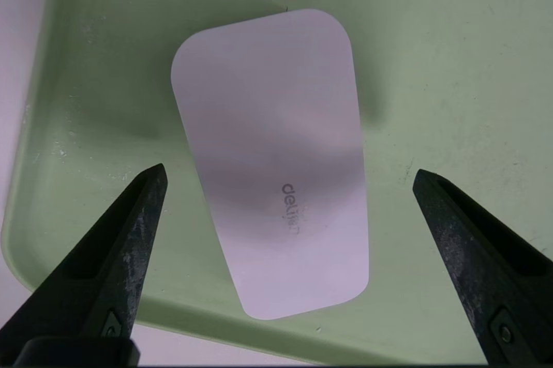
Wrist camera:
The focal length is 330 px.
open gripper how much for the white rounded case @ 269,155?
6.1 cm
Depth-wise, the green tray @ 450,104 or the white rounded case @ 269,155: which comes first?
the white rounded case
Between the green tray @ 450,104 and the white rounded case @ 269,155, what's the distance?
9.4 cm
